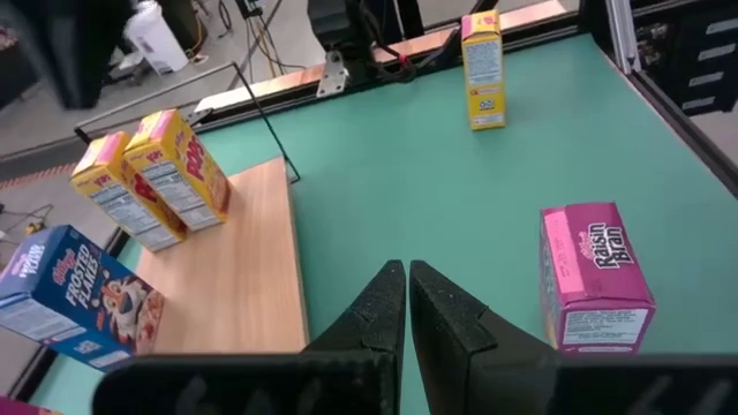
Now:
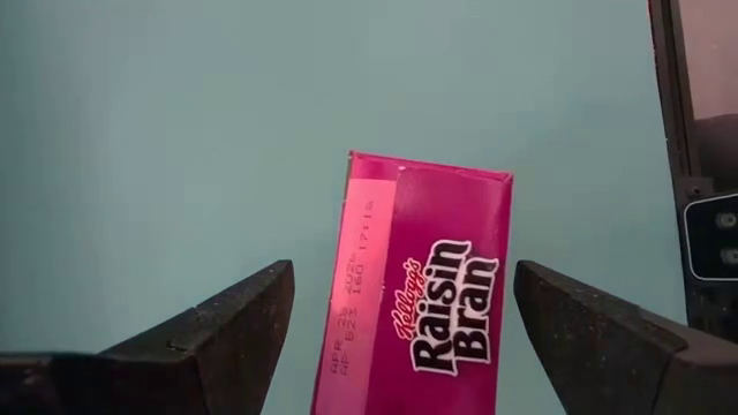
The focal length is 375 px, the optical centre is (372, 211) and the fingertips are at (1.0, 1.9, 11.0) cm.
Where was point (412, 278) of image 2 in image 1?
[584, 238]
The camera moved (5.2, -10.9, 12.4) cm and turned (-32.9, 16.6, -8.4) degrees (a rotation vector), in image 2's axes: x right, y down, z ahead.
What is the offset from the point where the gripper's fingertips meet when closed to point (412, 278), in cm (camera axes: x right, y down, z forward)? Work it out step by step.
In image 1: (584, 238)
Lens distortion: small
Corrected for the turn = (584, 238) rotated by (32.9, -16.6, 8.4) degrees = (480, 40)
Shift in y = 40 - 278 = -238 px
Pixels from centre = 40 - 211 = -171 px
Depth = (focal length * move down - pixels from centre * move ahead) / shift = (375 * (-10.9) - (-171) * 12.4) / (-238) = (-4087.5 - (-2120.4)) / (-238) = -1967.1 / (-238) = 8.3 cm
Right of the camera = (x - centre x) * depth / focal length = (412 - 372) * 8.3 / 375 = 0.9 cm
Down from the camera = (y - centre y) * depth / focal length = (278 - 211) * 8.3 / 375 = 1.5 cm
Offset = (right, down, depth) - fingertips = (0.9, 1.5, 8.3) - (1.0, 1.9, 11.0) = (-0.1, -0.4, -2.7) cm
Would the fingertips close on that exact spot? maybe
